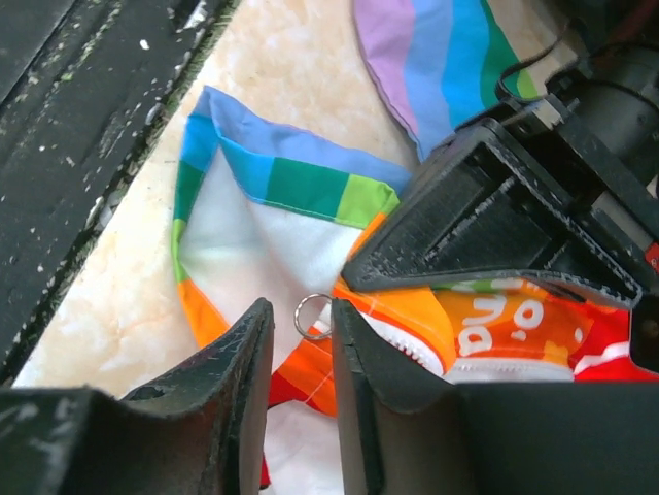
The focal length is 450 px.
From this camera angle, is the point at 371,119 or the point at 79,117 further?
the point at 371,119

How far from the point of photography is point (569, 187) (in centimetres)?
18.1

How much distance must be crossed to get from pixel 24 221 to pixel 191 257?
0.082 metres

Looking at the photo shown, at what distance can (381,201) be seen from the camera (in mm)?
193

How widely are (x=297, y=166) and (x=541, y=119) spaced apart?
95 mm

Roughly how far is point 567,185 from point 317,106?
164 millimetres

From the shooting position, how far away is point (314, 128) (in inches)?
11.30

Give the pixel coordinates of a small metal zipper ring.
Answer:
(313, 317)

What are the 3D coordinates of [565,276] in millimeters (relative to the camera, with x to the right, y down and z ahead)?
(97, 12, 184)

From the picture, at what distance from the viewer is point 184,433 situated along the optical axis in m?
0.048

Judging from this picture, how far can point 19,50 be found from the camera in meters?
0.216

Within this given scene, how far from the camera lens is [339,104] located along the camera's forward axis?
297 millimetres

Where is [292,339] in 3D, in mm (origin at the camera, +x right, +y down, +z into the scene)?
(-21, 52, 252)

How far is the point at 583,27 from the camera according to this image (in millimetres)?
399

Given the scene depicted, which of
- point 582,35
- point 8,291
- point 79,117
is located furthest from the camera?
point 582,35

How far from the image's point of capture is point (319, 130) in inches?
11.35

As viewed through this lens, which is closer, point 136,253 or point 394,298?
point 394,298

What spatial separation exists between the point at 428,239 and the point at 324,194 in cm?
4.8
